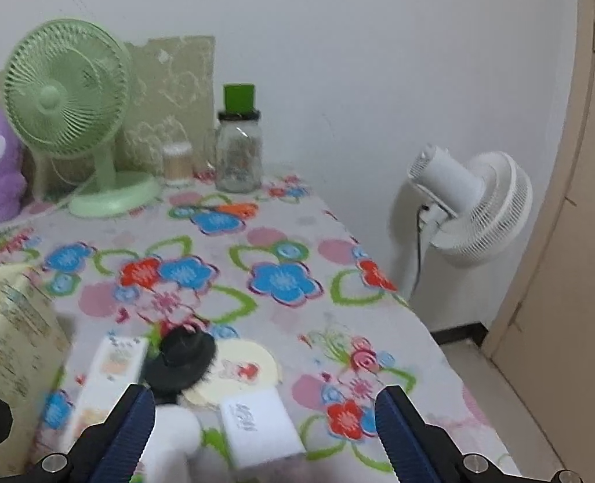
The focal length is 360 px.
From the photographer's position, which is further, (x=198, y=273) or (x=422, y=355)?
(x=198, y=273)

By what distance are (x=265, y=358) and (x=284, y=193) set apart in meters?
0.388

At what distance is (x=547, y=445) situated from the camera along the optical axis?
914 millimetres

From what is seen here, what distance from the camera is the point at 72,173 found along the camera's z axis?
616 millimetres

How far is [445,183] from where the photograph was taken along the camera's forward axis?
0.690 metres

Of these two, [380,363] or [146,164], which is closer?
[380,363]

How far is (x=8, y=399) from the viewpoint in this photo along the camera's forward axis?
6.44 inches

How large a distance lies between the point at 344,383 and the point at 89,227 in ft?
1.433

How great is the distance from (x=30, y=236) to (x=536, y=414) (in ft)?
5.209

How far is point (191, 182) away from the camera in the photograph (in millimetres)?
651

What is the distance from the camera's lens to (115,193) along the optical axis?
1.775 feet

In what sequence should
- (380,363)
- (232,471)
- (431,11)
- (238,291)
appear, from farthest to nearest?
(431,11) → (238,291) → (380,363) → (232,471)

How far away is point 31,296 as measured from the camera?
0.213 m

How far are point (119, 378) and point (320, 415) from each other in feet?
0.517

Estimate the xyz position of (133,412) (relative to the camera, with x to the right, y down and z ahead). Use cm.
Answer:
(-4.7, 4.8, 8.5)

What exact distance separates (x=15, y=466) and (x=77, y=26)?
0.494 m

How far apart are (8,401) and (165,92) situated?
1.975 ft

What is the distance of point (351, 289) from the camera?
393 mm

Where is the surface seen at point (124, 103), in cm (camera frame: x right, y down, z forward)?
(-22.7, -19.7, 42.3)

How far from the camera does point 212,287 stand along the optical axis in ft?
1.225

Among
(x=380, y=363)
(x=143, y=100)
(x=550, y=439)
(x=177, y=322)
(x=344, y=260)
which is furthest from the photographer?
(x=550, y=439)

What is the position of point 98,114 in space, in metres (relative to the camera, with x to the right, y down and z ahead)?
(-0.262, -0.184, 0.412)

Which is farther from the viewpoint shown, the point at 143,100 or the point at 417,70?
the point at 417,70
